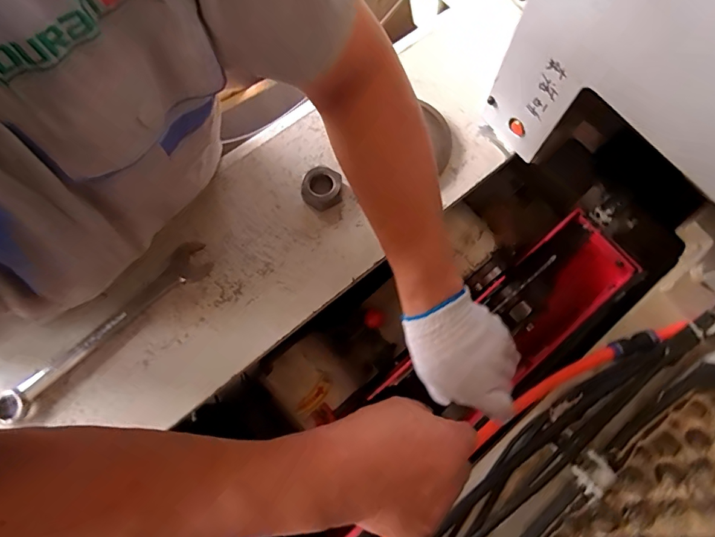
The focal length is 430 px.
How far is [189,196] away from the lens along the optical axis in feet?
1.491

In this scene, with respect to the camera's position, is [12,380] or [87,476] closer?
[87,476]

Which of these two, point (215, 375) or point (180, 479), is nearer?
point (180, 479)

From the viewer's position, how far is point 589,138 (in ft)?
1.711

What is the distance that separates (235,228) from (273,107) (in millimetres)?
567

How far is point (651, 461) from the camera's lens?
400mm

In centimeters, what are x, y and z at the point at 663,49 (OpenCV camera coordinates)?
(22.6, -16.1, 29.6)

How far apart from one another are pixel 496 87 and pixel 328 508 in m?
0.457

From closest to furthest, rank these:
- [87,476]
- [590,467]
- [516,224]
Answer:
[87,476] → [590,467] → [516,224]

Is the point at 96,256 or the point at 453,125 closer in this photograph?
the point at 96,256

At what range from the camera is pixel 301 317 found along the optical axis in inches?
19.04

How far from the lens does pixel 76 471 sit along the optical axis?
0.895ft

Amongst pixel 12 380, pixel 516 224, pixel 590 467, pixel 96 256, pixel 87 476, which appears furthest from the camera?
pixel 516 224

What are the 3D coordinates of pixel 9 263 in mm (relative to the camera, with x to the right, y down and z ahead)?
(-206, -3, 276)

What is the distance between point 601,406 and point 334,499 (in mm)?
319

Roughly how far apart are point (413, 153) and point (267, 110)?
0.699 metres

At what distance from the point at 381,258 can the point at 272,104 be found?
0.642 metres

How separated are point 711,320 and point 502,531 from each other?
304mm

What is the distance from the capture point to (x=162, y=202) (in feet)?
1.343

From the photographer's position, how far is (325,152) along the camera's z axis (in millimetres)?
542

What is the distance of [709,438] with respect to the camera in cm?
39.2

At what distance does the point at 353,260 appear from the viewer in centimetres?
50.1

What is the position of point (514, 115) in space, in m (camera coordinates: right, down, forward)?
(0.185, -0.178, 0.485)
